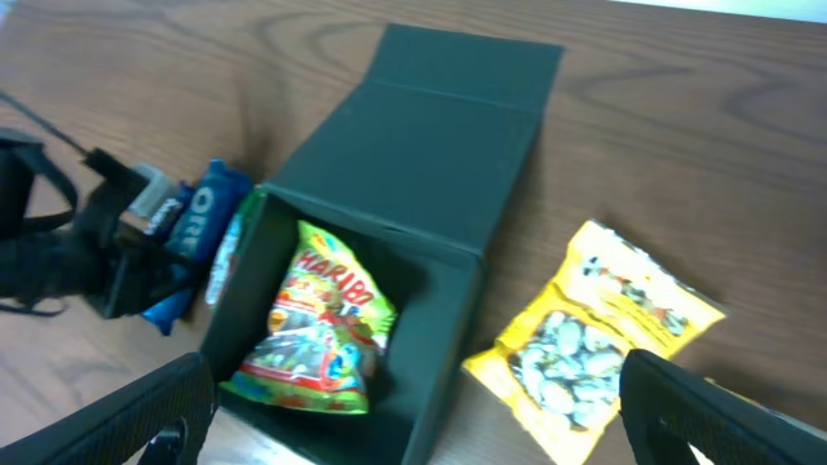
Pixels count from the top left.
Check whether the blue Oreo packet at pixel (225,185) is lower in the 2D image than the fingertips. No.
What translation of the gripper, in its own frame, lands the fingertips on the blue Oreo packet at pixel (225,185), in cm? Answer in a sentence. Using the gripper's own axes, the move from the fingertips to the blue Oreo packet at pixel (225,185) is 20 cm to the left, 7 cm down and 35 cm forward.
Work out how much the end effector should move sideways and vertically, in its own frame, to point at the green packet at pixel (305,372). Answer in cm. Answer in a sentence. In the gripper frame, pointing the fingers straight at the green packet at pixel (305,372) calls for a shift of 9 cm to the left and 20 cm down.
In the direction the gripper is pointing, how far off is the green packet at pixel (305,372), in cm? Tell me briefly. Still 21 cm.
